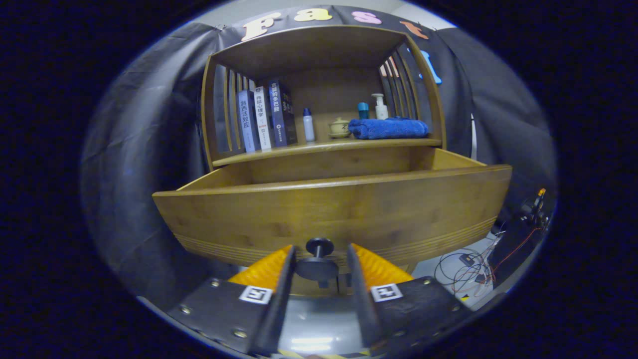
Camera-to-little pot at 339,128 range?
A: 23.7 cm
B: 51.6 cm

B

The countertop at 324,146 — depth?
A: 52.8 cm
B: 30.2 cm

B

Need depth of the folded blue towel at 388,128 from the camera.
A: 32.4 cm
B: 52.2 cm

A

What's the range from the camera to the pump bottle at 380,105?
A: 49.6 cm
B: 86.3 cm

A

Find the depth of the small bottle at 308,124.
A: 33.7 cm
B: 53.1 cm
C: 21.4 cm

B

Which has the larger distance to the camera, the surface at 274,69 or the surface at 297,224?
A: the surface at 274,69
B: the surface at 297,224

A

